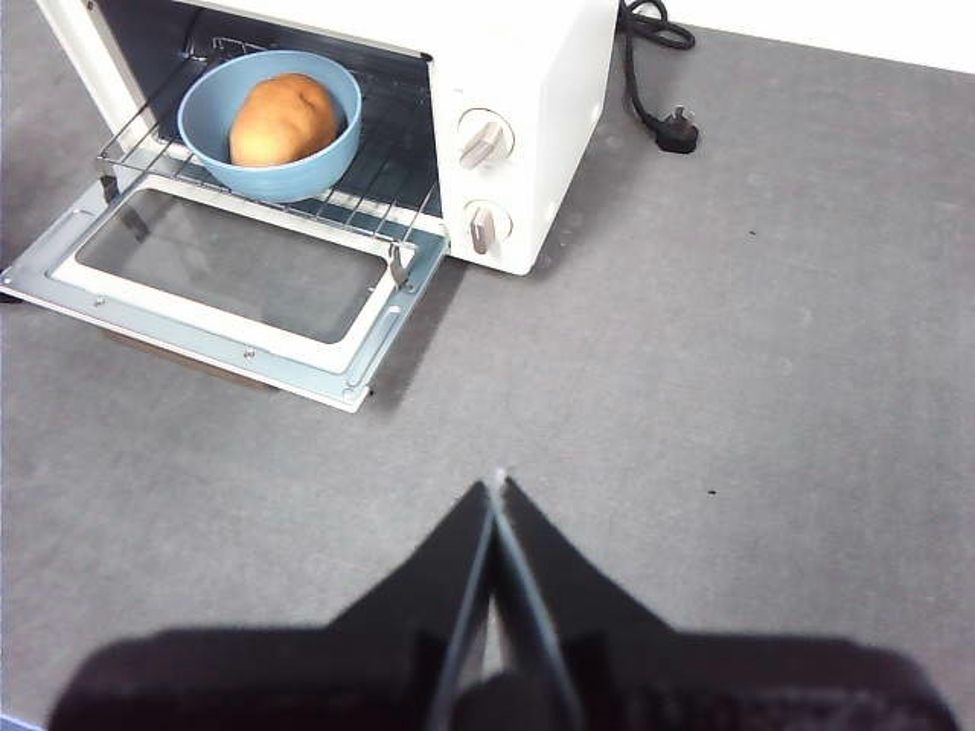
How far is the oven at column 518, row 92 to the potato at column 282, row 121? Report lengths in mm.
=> Roughly 159 millimeters
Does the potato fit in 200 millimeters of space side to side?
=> Yes
